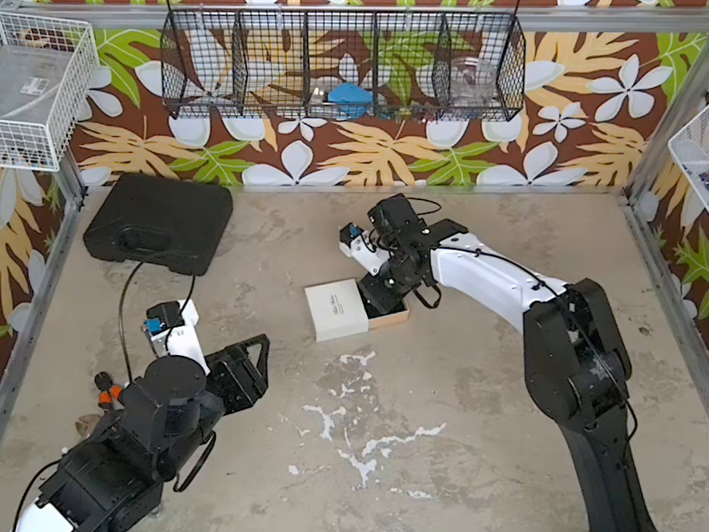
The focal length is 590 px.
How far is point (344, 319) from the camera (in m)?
1.000
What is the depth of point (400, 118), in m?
0.953
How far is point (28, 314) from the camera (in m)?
1.092
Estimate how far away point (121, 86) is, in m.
1.069
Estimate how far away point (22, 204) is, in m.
1.073
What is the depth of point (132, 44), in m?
1.005
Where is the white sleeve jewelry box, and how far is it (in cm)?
(336, 308), 100.7 cm
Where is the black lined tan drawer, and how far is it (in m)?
(397, 312), 1.008 m
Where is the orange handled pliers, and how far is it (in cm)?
(106, 391), 93.3 cm
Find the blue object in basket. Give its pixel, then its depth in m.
(351, 99), 0.956 m
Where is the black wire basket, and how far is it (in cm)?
(270, 52), 99.6 cm
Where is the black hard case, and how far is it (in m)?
(158, 219), 1.125 m
